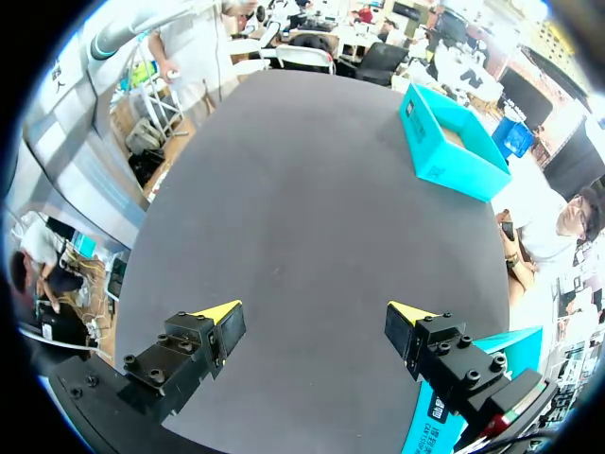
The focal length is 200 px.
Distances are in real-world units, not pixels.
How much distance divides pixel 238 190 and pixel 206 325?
365 mm

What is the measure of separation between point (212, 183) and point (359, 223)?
330 mm

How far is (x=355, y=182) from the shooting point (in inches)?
16.81

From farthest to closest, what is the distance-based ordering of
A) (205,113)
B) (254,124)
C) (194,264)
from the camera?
(205,113)
(254,124)
(194,264)

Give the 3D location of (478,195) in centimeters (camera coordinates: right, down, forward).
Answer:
(49.9, -11.4, 44.8)

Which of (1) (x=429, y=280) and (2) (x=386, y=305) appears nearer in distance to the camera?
(2) (x=386, y=305)

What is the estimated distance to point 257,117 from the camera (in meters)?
0.504

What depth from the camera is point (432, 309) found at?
0.322 meters

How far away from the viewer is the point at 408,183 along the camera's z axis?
0.445m

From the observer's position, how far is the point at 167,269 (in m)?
0.306

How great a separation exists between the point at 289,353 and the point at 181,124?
2.382 m

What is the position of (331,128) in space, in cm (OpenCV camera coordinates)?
(4.5, -29.3, 50.4)

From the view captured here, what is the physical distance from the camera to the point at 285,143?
1.515ft

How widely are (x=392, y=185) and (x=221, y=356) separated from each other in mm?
459

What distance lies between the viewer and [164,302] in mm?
279

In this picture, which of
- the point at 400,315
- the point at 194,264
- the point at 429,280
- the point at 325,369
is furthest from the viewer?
the point at 429,280

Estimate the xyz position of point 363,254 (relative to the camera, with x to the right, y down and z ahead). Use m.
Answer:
(0.088, 0.041, 0.358)

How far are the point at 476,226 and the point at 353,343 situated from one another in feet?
1.495

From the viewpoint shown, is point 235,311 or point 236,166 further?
point 236,166

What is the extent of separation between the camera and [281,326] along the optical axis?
293 mm

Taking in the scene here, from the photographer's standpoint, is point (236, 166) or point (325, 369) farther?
point (236, 166)

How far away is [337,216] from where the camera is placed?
38.6 centimetres

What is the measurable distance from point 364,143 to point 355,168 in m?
0.108
